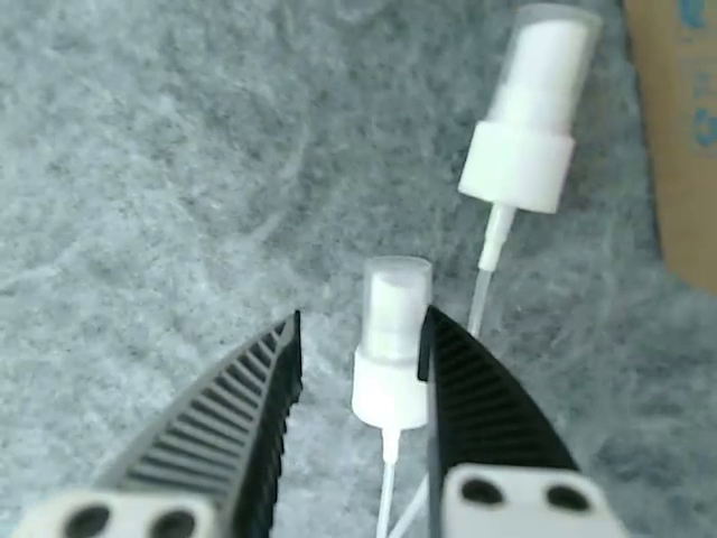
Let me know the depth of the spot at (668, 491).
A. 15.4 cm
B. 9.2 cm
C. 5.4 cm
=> A
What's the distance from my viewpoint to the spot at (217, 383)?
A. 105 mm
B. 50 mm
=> A
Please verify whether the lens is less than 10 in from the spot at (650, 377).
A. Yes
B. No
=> A
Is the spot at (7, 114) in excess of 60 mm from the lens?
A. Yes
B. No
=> A
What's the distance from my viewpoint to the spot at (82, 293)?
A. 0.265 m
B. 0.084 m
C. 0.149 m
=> C
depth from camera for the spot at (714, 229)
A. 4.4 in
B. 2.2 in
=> A
